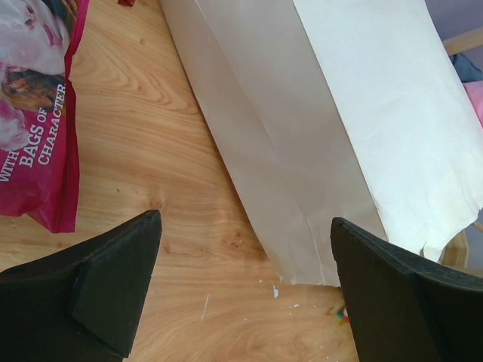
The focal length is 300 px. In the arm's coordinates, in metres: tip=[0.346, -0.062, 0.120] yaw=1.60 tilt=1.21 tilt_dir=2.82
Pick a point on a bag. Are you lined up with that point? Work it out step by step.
Bag: pixel (41, 30)
Spot straight below the gripper: (148, 225)
Offset right in the picture ~ -0.091 m
Offset up in the picture ~ 0.094 m
Picture right, in the arm's axes = (cos(yaw), sin(yaw)) = (cos(1.60), sin(1.60)) = (-0.029, 1.000)
Picture up, in the arm's axes = (-sin(yaw), cos(yaw)) = (-1.000, -0.029)
Move = offset right * picture right + offset up * picture up = -0.091 * (-0.029, 1.000) + 0.094 * (-1.000, -0.029) = (-0.091, -0.094) m
Target = tip + move = (0.346, -0.062) + (-0.091, -0.094) = (0.255, -0.156) m
Length of the move = sqrt((-0.091)**2 + (-0.094)**2) = 0.131 m
Lined up (within 0.02 m)? 0.131 >= 0.02, so no
